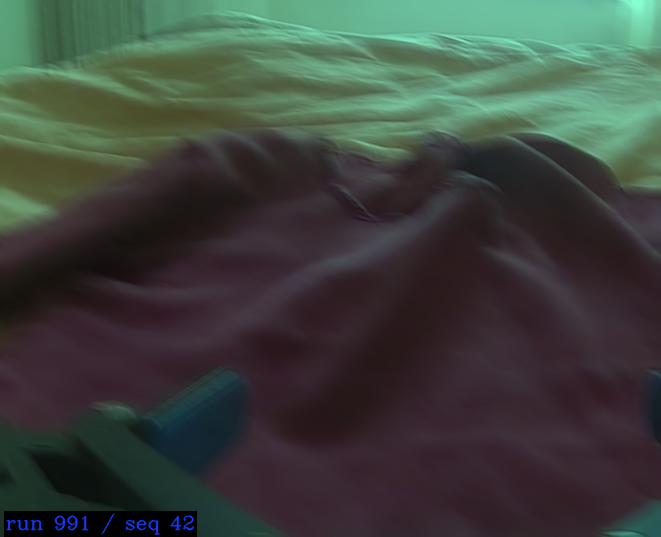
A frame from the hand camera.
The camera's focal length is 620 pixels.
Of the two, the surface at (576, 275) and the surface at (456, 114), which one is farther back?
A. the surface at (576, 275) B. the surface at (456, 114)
B
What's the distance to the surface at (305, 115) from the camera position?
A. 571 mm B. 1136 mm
A
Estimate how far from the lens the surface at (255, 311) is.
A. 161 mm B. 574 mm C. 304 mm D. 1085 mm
C
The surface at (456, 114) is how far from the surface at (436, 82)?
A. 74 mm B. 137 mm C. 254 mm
B
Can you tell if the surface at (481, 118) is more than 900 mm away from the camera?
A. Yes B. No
B
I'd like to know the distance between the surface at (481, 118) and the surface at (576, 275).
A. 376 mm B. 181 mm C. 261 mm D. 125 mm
C
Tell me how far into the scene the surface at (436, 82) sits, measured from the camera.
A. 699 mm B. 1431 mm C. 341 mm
A
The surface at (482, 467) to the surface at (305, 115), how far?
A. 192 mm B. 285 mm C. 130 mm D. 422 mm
D
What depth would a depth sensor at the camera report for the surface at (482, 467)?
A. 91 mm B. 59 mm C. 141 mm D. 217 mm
D
